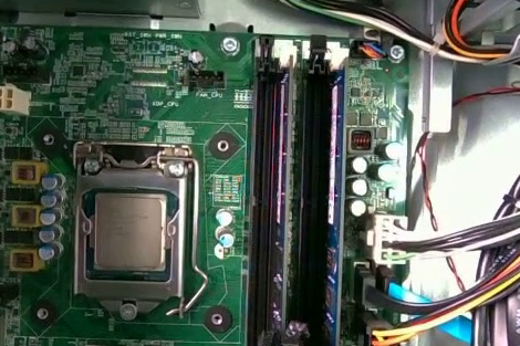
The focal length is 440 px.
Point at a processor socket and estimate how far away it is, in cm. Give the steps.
Location: (126, 229)
Edge pixels: (129, 271), (130, 194)
Span in pixels = sqrt((130 - 129)^2 + (271 - 194)^2) = 77 px
Real span: about 3.3 cm
Depth = focal length * real span / span in pixels = 440 * 3.3 / 77 = 18.9 cm
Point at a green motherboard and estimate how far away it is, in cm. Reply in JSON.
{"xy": [122, 85], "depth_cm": 18.9}
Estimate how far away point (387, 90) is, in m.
0.192
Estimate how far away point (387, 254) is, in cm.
16.8
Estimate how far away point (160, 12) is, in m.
0.193
